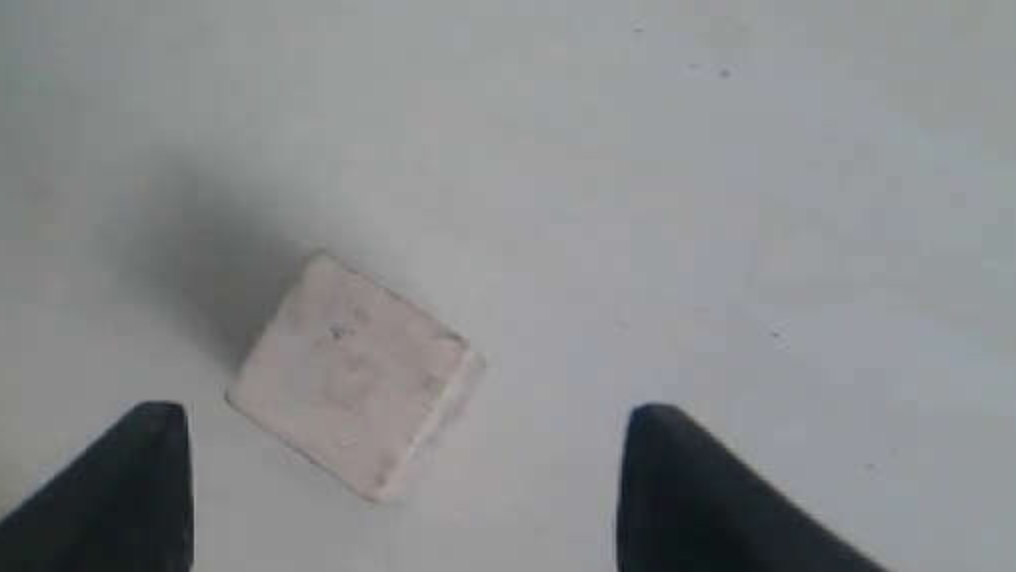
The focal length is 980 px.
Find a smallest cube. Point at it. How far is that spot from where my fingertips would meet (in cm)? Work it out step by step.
Where the fingertips would meet: pixel (398, 463), depth: about 12.0 cm
Smallest cube: pixel (355, 375), depth: about 20.5 cm
Forward = object depth - fingertip depth = 20.5 - 12.0 = 8.5 cm
Right of the fingertips: about -0.9 cm
Down from the fingertips: about 0.4 cm
Distance = sqrt(forward^2 + right^2 + down^2) = sqrt(8.5^2 + (-0.9)^2 + 0.4^2) = 8.6 cm
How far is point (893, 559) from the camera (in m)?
0.213
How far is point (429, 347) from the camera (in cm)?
20.4
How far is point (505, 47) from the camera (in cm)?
26.2
